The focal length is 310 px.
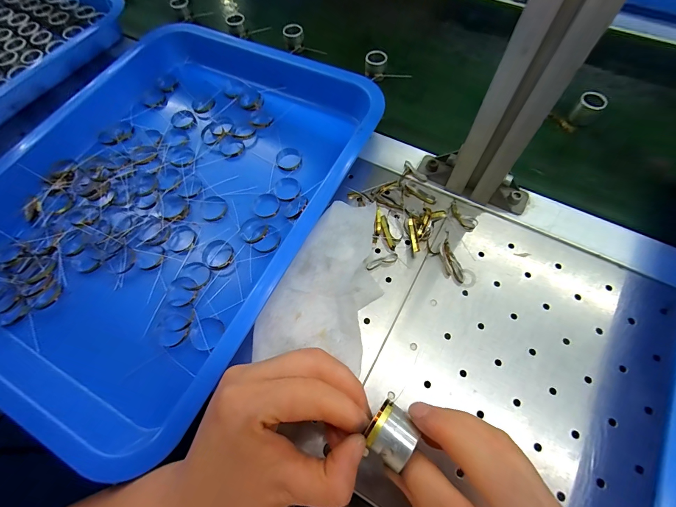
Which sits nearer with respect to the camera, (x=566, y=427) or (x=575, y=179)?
(x=566, y=427)

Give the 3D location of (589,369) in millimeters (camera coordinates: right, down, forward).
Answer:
(185, 86, 229)

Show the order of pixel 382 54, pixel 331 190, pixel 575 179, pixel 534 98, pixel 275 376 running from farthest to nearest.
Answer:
pixel 382 54 → pixel 575 179 → pixel 331 190 → pixel 534 98 → pixel 275 376

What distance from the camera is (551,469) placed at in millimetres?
206

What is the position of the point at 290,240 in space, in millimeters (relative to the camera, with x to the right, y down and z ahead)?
(-37, -10, 243)

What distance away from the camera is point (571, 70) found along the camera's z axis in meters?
0.172

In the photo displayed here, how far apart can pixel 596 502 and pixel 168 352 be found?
0.310 m

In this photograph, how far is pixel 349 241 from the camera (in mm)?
268

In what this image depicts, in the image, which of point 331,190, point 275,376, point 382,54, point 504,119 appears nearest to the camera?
point 275,376

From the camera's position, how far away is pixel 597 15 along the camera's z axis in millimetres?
150

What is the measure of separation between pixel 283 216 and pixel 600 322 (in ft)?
0.895

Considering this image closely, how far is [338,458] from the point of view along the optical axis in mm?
145

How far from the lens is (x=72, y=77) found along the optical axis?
384 mm

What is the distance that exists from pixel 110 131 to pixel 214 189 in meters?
0.143

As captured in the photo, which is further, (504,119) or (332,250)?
(332,250)

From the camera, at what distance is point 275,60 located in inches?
13.05

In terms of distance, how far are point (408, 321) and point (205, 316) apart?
163mm

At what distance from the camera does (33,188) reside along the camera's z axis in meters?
0.307

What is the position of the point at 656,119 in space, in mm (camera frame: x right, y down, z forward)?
(345, -145, 338)

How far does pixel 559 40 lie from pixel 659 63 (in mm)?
338

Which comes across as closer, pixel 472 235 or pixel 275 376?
pixel 275 376

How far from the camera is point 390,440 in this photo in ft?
0.493

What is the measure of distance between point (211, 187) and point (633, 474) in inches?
15.37
